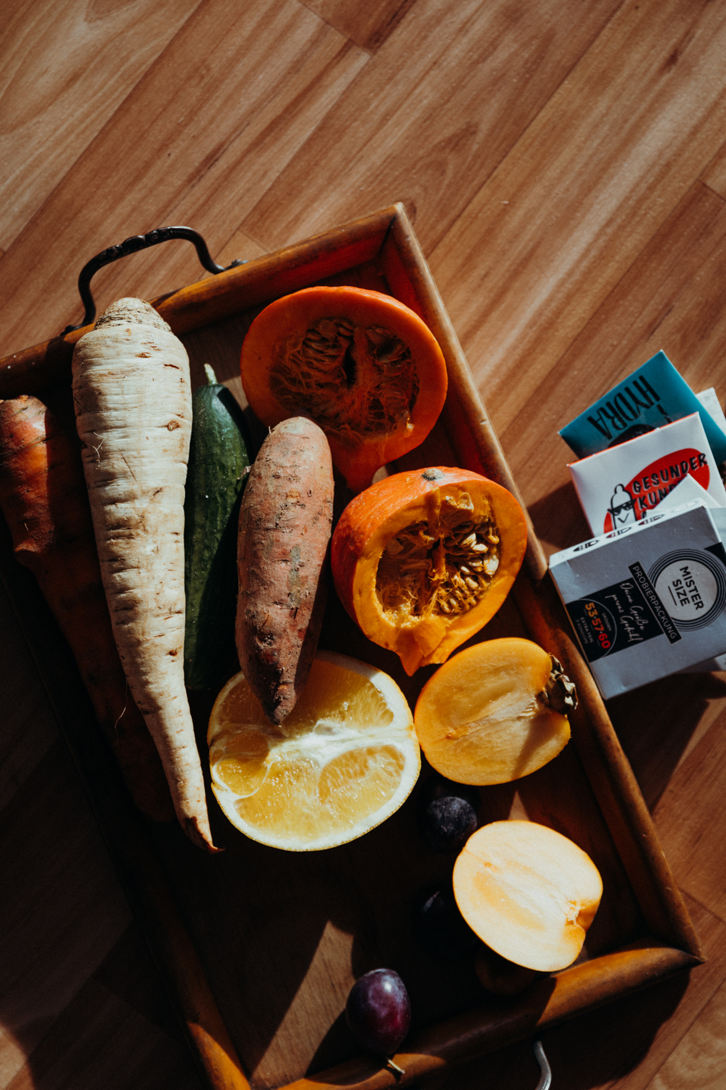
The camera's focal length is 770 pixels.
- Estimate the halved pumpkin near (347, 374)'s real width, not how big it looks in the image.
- 0.10 metres
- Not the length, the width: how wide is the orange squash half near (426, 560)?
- 0.10 metres
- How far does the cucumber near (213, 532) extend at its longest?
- 0.16 metres
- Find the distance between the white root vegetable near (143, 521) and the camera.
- 0.37 metres
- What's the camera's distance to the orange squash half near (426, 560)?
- 0.38 metres
